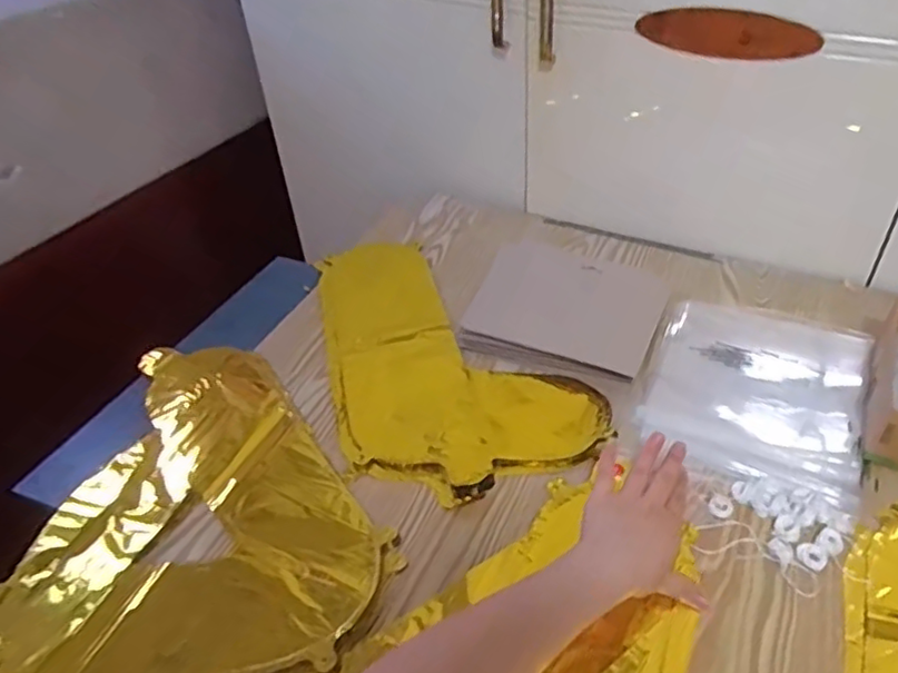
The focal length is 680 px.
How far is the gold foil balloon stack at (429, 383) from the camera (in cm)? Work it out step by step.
Opposite edges: (325, 260), (576, 465)
Real span: about 34.1 cm
Apparent span = sqrt((576 - 325)^2 + (465 - 260)^2) = 324 px
Depth = focal length * real span / apparent span = 680 * 34.1 / 324 = 71.6 cm
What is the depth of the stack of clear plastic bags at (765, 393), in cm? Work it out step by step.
Opposite edges: (640, 374), (861, 430)
Real span: about 23.2 cm
Apparent span = sqrt((861 - 640)^2 + (430 - 374)^2) = 228 px
Depth = focal length * real span / apparent span = 680 * 23.2 / 228 = 69.2 cm
